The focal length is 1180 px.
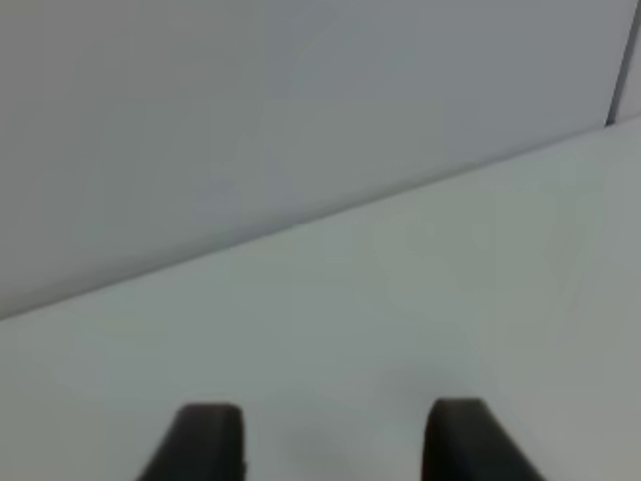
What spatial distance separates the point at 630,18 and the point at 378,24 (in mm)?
119

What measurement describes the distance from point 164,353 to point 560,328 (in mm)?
133

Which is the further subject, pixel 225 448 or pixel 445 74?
pixel 445 74

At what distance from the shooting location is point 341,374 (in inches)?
14.93

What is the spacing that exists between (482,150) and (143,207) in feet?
0.477

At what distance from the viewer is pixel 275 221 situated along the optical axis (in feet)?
1.411

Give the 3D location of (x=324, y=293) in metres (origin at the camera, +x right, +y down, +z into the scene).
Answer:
(0.001, 0.018, 0.408)

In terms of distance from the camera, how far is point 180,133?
0.376m

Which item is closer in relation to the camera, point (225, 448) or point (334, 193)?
point (225, 448)

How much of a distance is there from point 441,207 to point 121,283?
0.411 ft

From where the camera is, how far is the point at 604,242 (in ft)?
1.442

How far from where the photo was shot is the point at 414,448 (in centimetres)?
10.8

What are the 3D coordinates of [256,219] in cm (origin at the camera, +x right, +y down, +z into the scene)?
(-2.3, -0.8, 42.4)

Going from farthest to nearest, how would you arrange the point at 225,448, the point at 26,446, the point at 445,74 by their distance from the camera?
1. the point at 445,74
2. the point at 26,446
3. the point at 225,448

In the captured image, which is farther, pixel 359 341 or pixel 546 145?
pixel 546 145

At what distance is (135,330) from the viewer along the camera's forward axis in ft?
1.271

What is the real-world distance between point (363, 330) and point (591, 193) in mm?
123

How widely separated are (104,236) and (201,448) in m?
0.290

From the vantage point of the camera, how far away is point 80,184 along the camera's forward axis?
370mm

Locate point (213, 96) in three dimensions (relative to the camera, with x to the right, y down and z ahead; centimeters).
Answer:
(-3.4, -4.6, 37.3)

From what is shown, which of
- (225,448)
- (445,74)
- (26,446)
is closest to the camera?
(225,448)

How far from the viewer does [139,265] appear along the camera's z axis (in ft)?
1.345

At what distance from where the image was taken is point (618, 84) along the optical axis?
48.0 centimetres
